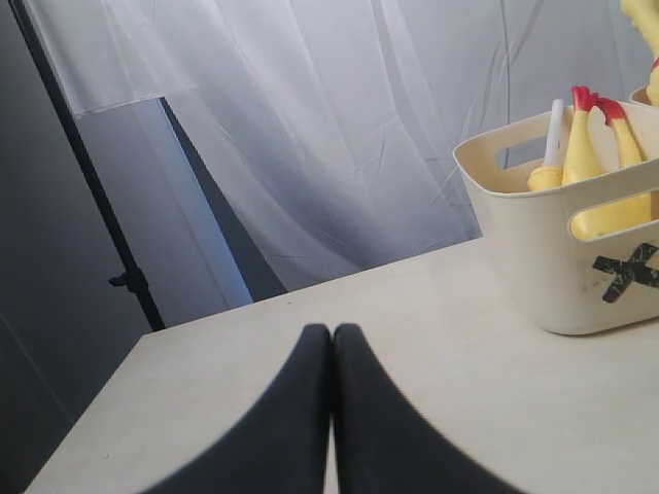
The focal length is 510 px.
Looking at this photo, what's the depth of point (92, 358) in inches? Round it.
47 inches.
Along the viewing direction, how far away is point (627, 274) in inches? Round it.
16 inches.
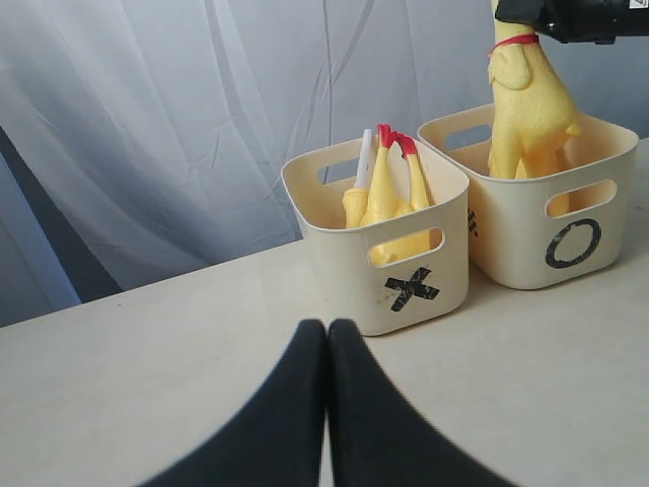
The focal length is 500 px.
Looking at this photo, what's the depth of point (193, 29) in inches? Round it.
29 inches.
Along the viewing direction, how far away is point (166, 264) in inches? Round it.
41 inches.
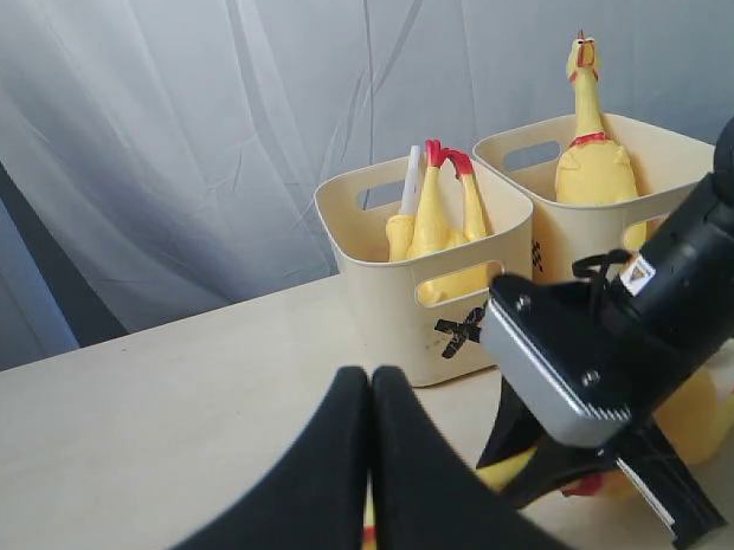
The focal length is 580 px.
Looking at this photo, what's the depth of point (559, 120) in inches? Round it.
27 inches.
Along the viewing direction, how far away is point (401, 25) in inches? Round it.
30 inches.
